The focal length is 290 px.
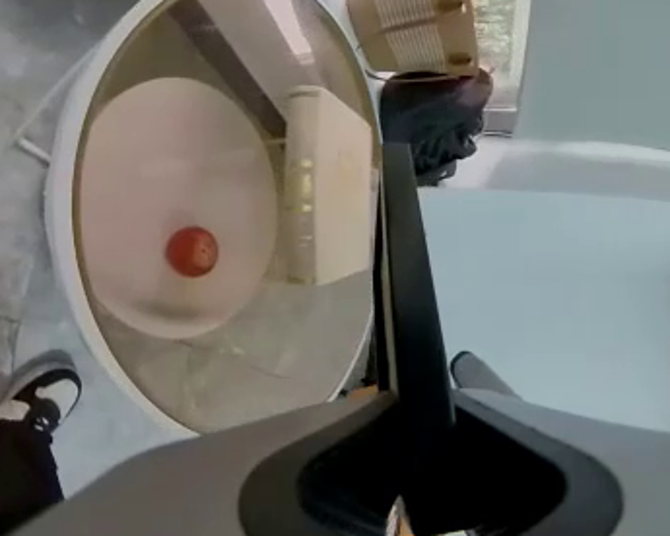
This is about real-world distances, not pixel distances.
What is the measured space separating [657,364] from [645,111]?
63.37 inches

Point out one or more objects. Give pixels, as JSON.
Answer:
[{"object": "small red ball", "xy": [193, 249]}]

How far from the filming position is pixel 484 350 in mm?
1621

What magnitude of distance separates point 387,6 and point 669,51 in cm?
76.6

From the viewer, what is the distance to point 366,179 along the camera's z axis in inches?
16.40

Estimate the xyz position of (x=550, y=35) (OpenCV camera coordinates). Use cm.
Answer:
(49.5, -59.8, 47.2)

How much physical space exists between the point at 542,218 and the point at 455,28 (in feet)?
2.74

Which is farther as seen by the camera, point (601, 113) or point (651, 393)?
point (651, 393)

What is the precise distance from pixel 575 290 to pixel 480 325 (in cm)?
63.8

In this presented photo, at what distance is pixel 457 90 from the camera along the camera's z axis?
0.57 meters

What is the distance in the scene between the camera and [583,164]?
28.76 inches

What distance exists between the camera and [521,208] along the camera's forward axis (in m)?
0.92

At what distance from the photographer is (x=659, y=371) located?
1.04m

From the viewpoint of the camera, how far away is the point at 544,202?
83.9 cm

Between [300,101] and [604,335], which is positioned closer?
[300,101]

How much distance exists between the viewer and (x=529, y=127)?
790mm

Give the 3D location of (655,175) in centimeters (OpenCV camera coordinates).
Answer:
(108.5, -32.6, 59.2)

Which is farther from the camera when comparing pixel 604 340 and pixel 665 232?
pixel 604 340
